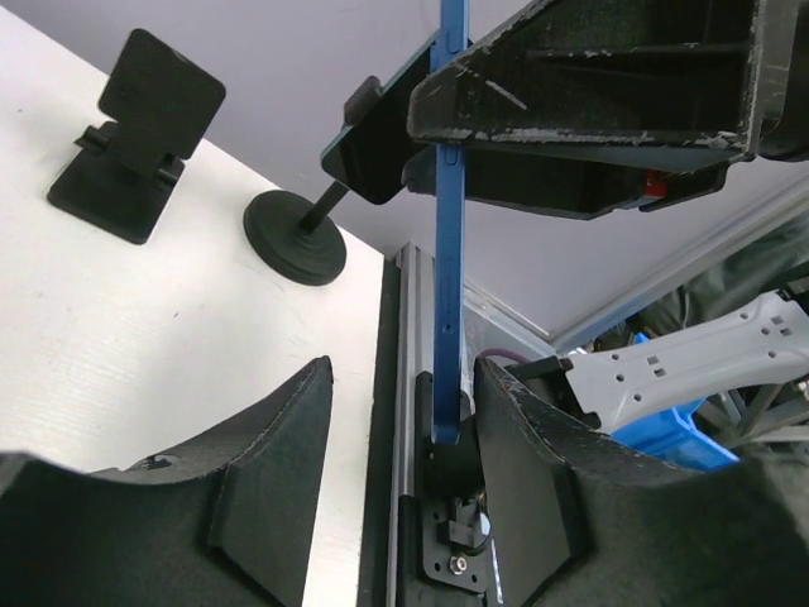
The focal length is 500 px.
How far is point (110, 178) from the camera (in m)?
0.381
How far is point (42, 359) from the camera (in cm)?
28.8
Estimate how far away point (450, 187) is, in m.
0.138
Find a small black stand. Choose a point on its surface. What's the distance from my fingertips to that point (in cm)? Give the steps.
Where the fingertips would meet: pixel (401, 368), depth ~ 14.9 cm
Small black stand: pixel (164, 100), depth ~ 35.2 cm
Ahead = object depth - fingertip depth = 35.2 - 14.9 = 20.3 cm
Right of the fingertips ~ -17.2 cm
Down from the fingertips ~ -16.8 cm
Distance = sqrt(ahead**2 + right**2 + down**2) = sqrt(20.3**2 + (-17.2)**2 + (-16.8)**2) = 31.5 cm
